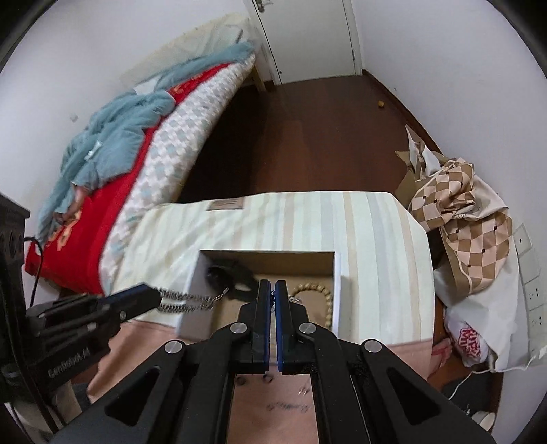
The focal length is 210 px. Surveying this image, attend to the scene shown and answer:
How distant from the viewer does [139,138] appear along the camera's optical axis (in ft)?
1.928

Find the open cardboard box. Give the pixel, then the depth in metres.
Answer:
(337, 273), 0.204 metres

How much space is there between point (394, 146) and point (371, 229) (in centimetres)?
99.8

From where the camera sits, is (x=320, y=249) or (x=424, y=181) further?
(x=424, y=181)

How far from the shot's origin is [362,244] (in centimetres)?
28.2

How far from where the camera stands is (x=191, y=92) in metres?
0.893

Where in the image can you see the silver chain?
[186,300]

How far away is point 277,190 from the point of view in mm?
1006

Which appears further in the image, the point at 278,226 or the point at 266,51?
the point at 266,51

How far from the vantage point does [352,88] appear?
4.735ft

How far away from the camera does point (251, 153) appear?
47.98 inches

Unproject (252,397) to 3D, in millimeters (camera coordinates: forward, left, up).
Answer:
(212, 26, -217)

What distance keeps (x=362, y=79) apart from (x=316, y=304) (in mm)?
2196

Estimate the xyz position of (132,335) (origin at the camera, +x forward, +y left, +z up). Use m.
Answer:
(0.278, 0.247, -0.182)

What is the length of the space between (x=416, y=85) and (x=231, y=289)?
1.381 metres

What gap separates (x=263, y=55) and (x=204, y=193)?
1578mm

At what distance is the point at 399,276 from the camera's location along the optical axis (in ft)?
0.795

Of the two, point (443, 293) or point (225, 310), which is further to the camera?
point (443, 293)

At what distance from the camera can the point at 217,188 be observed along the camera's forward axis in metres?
1.125
